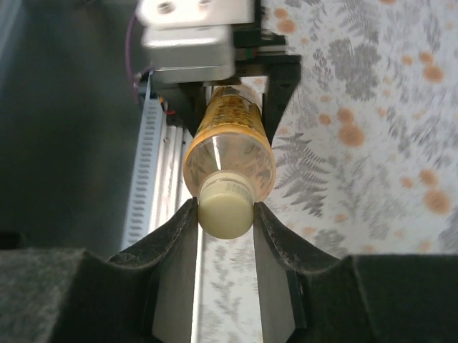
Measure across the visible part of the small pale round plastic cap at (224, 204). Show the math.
Actual size ≈ 2.7 cm
Opposite edges: (199, 203), (252, 207)
Size in the image = √((252 - 199)² + (207 - 203)²) = 53 px
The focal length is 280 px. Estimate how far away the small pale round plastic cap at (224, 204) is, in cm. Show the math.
Distance from the camera = focal length × actual size / size in the image = 280 × 2.7 / 53 = 14.3 cm
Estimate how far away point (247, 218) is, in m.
0.138
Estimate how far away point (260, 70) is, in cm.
19.9
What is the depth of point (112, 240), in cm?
46.0
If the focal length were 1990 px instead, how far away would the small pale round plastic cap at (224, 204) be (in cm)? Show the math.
Distance from the camera = focal length × actual size / size in the image = 1990 × 2.7 / 53 = 101.4 cm
